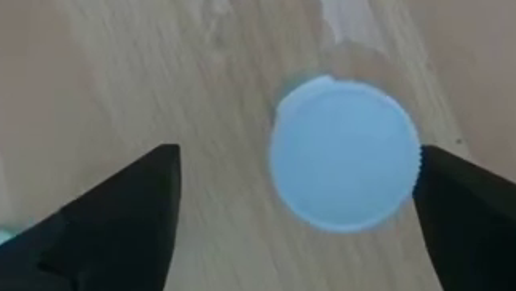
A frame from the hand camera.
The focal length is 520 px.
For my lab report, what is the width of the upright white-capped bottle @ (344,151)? 2.6 cm.
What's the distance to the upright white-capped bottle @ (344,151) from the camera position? 8.8 cm.
